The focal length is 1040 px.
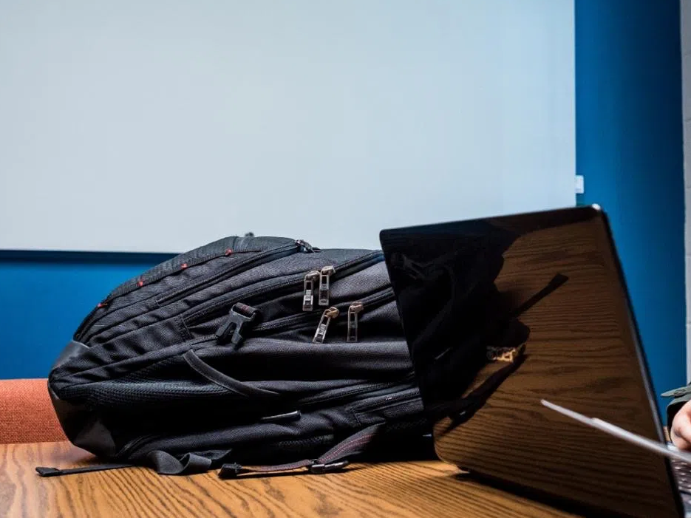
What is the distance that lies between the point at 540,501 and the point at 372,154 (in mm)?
1993

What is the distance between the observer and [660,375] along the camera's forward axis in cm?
315

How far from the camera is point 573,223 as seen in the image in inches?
25.9

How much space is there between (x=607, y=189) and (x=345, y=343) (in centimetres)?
205

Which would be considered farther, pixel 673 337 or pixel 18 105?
pixel 673 337

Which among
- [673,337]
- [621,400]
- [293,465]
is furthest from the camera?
[673,337]

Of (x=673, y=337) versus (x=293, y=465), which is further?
(x=673, y=337)

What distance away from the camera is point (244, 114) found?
2.73 meters

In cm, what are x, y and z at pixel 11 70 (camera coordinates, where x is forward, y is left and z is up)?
(257, 79, 45)

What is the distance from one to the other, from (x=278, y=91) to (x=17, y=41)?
0.63 m

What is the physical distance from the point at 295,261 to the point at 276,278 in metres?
0.06

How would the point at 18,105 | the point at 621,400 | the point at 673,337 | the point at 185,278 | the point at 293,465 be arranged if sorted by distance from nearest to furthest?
the point at 621,400 < the point at 293,465 < the point at 185,278 < the point at 18,105 < the point at 673,337

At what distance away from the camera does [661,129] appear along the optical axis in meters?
3.21

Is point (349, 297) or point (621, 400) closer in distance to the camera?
point (621, 400)

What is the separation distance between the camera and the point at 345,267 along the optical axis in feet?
4.38

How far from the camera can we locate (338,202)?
9.16ft

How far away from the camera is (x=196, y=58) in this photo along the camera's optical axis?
8.86 ft

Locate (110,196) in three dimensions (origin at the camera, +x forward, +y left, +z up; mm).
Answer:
(2636, 565, 156)

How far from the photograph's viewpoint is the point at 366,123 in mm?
2830

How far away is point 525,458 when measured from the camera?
0.89 meters

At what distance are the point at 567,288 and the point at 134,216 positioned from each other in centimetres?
207

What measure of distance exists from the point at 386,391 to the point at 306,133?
5.35 ft

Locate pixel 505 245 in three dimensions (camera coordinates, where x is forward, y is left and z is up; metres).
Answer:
(0.76, -0.12, 0.01)
